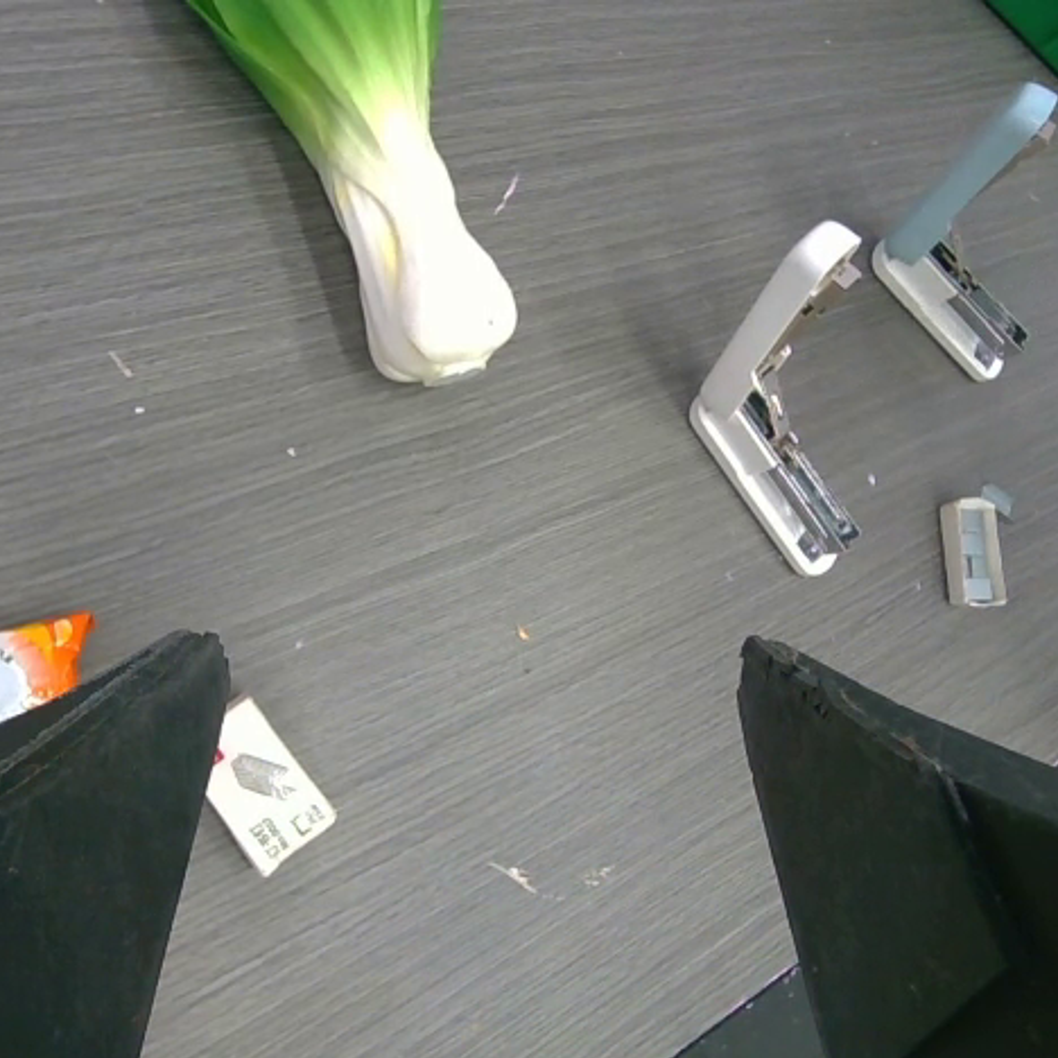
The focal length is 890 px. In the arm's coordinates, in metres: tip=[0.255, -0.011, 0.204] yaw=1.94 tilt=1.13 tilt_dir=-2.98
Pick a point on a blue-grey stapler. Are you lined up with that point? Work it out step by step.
Blue-grey stapler: pixel (921, 270)
Where the gripper would land if lowered straight down: (272, 698)
Offset right in the picture: about 0.337 m
Offset up in the picture: about 0.235 m
Picture right, in the arm's axes = (cos(yaw), sin(yaw)) = (cos(1.94), sin(1.94)) = (-0.361, 0.933)
Picture up, in the arm's axes = (-sin(yaw), cos(yaw)) = (-0.933, -0.361)
Move = offset right * picture right + offset up * picture up = 0.337 * (-0.361, 0.933) + 0.235 * (-0.933, -0.361) = (-0.341, 0.230) m
Target = tip + move = (0.255, -0.011) + (-0.341, 0.230) = (-0.086, 0.219) m
Length of the move = sqrt((-0.341)^2 + 0.230^2) = 0.411 m
Lined up (within 0.02 m)? 0.411 >= 0.02, so no
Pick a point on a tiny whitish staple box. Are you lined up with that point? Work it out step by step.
Tiny whitish staple box: pixel (263, 792)
Where the gripper would land if lowered straight down: (272, 698)
Offset right in the picture: about -0.005 m
Offset up in the picture: about -0.032 m
Picture right, in the arm's axes = (cos(yaw), sin(yaw)) = (cos(1.94), sin(1.94)) = (-0.361, 0.933)
Picture up, in the arm's axes = (-sin(yaw), cos(yaw)) = (-0.933, -0.361)
Move = offset right * picture right + offset up * picture up = -0.005 * (-0.361, 0.933) + (-0.032) * (-0.933, -0.361) = (0.032, 0.007) m
Target = tip + move = (0.255, -0.011) + (0.032, 0.007) = (0.287, -0.004) m
Length of the move = sqrt(0.032^2 + 0.007^2) = 0.033 m
Lined up (within 0.02 m)? 0.033 >= 0.02, so no
